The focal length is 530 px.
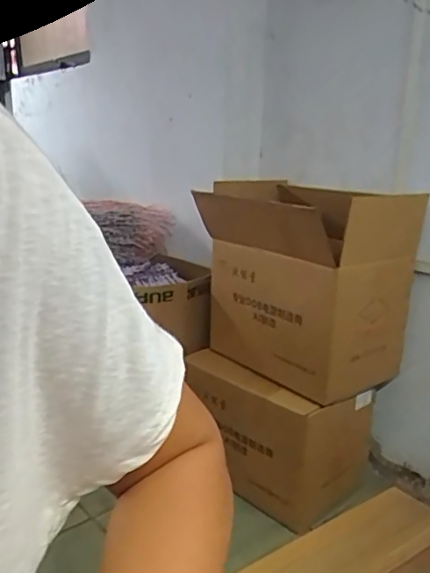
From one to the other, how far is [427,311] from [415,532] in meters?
0.817

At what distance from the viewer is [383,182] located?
144.8cm

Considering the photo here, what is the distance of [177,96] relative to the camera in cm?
177.5

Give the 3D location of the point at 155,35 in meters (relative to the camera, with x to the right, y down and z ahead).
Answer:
(-0.193, -0.816, 1.783)

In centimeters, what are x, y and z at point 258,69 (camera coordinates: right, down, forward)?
(13.4, -66.6, 167.7)

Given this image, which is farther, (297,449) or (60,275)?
(297,449)

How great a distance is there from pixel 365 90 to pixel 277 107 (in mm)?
313

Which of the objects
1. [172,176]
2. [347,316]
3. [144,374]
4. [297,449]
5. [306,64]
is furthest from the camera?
[172,176]

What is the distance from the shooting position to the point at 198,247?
1638 millimetres

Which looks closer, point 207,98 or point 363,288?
point 363,288

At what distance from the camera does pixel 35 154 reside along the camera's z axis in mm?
237

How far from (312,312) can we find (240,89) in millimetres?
803

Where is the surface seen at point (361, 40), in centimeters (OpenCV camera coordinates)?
(39.6, -66.0, 146.6)

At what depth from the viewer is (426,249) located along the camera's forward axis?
1.373m

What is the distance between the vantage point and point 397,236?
4.147 ft

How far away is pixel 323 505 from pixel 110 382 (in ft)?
4.048

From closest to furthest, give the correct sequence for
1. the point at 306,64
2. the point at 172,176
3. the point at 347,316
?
1. the point at 347,316
2. the point at 306,64
3. the point at 172,176

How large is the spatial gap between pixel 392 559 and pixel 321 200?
80.0cm

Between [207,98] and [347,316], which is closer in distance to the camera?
[347,316]

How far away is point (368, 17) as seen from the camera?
4.719 ft

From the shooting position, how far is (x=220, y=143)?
5.508ft

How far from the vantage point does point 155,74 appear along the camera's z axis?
1.802 m

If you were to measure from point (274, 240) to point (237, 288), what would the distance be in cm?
25.0
